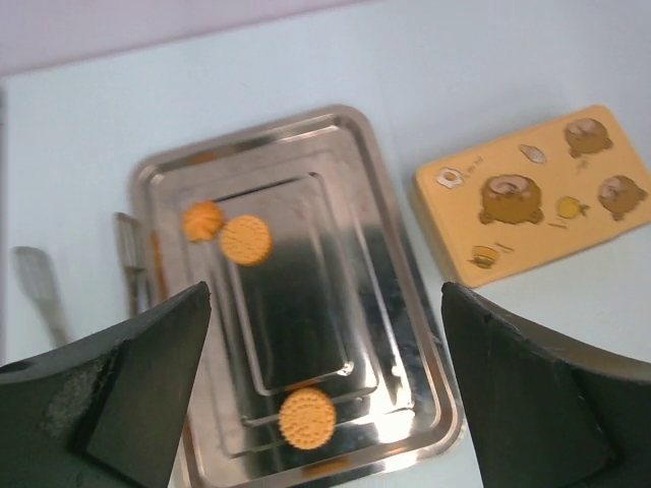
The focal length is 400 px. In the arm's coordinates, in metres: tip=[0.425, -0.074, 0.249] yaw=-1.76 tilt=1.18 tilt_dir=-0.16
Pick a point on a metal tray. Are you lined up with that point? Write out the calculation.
Metal tray: pixel (331, 315)
Spot straight below the gripper: (346, 336)
Offset right in the image ≈ -0.015 m
Offset up in the image ≈ 0.020 m
Image right, in the arm's axes = (cos(yaw), sin(yaw)) = (cos(-1.76), sin(-1.76)) = (-0.188, -0.982)
Image up, in the arm's axes = (-sin(yaw), cos(yaw)) = (0.982, -0.188)
Move = offset right · image right + offset up · image up = -0.015 · (-0.188, -0.982) + 0.020 · (0.982, -0.188) = (0.022, 0.011) m
Goal = tip + move = (0.425, -0.074) + (0.022, 0.011) = (0.447, -0.063) m
Distance to move = √(0.022² + 0.011²) = 0.025 m
Lined up (within 0.02 m)? 0.025 ≥ 0.02, so no
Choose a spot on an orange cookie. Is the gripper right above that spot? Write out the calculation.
Orange cookie: pixel (308, 416)
Spot straight below the gripper: (346, 336)
Offset right in the image ≈ -0.034 m
Offset up in the image ≈ -0.068 m
Image right, in the arm's axes = (cos(yaw), sin(yaw)) = (cos(-1.76), sin(-1.76)) = (-0.188, -0.982)
Image up, in the arm's axes = (-sin(yaw), cos(yaw)) = (0.982, -0.188)
Move = offset right · image right + offset up · image up = -0.034 · (-0.188, -0.982) + (-0.068) · (0.982, -0.188) = (-0.060, 0.046) m
Goal = tip + move = (0.425, -0.074) + (-0.060, 0.046) = (0.365, -0.028) m
Distance to move = √((-0.060)² + 0.046²) = 0.076 m
Lined up (within 0.02 m)? 0.076 ≥ 0.02, so no
